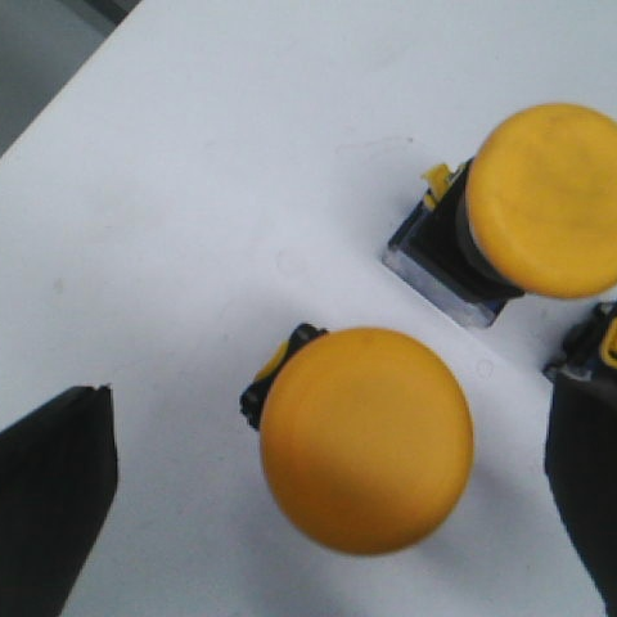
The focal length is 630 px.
In the wrist view, how should the gripper be shifted to sit in line with the yellow button near (365,431)? A rough figure will do. Reply in plain English.

Pointing the fingers straight at the yellow button near (365,431) calls for a shift of 1 centimeter to the right and 1 centimeter up.

How far is the yellow button near (365,431) from me, looking through this camera? A rough figure will do. Reply in plain English.

The distance from the camera to the yellow button near (365,431) comes out to 11 centimeters.

